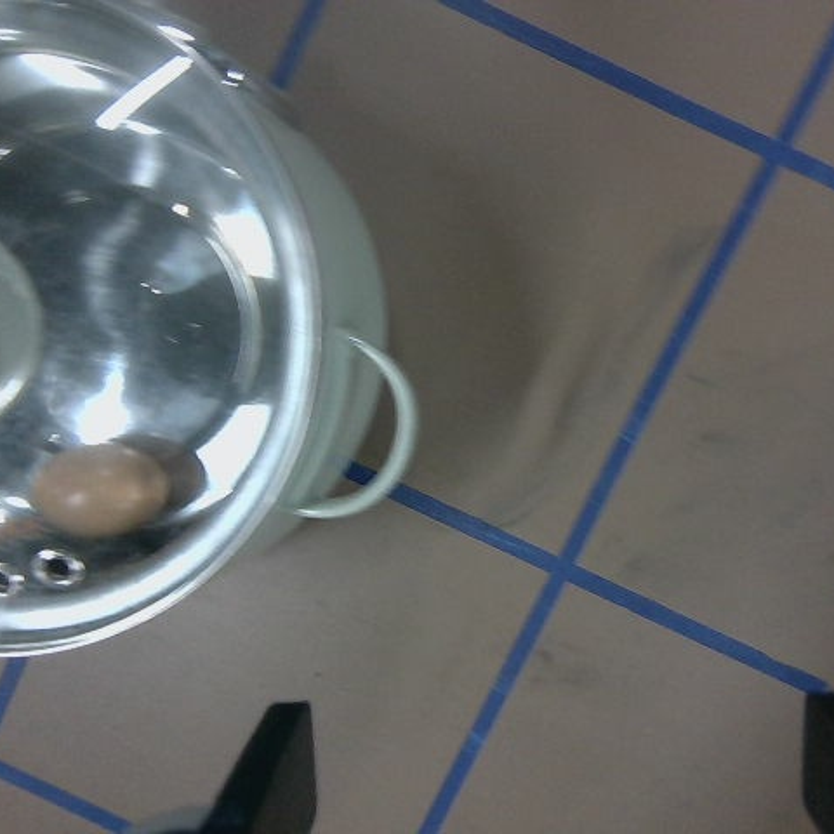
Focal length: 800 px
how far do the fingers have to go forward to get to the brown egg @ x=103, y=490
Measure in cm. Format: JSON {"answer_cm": 17.5}
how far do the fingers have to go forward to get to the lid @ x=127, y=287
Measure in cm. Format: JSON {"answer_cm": 21.4}
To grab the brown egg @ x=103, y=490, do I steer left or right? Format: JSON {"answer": "left"}
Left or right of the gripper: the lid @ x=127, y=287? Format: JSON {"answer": "left"}
